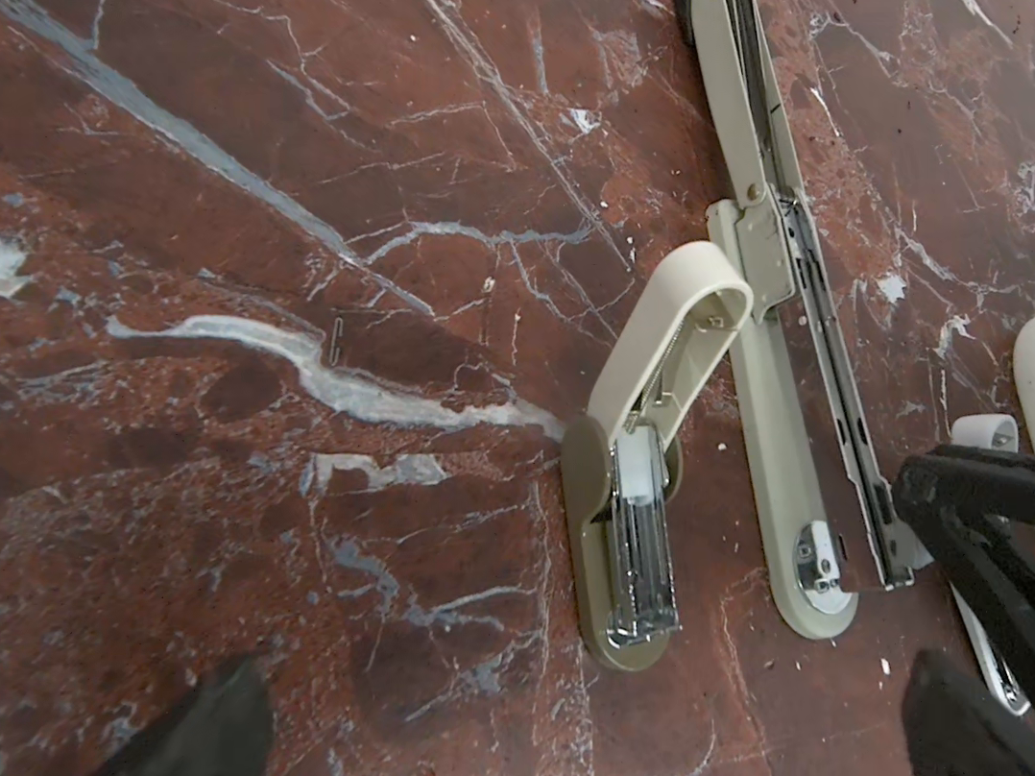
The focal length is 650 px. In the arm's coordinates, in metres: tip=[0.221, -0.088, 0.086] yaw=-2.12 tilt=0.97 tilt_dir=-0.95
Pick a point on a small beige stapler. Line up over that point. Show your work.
Small beige stapler: at (628, 537)
Where the gripper would land: (410, 661)
Error right in the picture ≈ 0.051 m
Error up in the picture ≈ 0.028 m
Picture right, in the arm's axes = (cos(yaw), sin(yaw)) = (cos(-2.12), sin(-2.12)) = (-0.522, -0.853)
Picture up, in the arm's axes = (-sin(yaw), cos(yaw)) = (0.853, -0.522)
Move = error right × picture right + error up × picture up = 0.051 × (-0.522, -0.853) + 0.028 × (0.853, -0.522) = (-0.003, -0.058) m
Target = tip + move = (0.221, -0.088) + (-0.003, -0.058) = (0.218, -0.146) m
Length of the move = √((-0.003)² + (-0.058)²) = 0.058 m
Lined up already (within 0.02 m)? 0.058 ≥ 0.02, so no
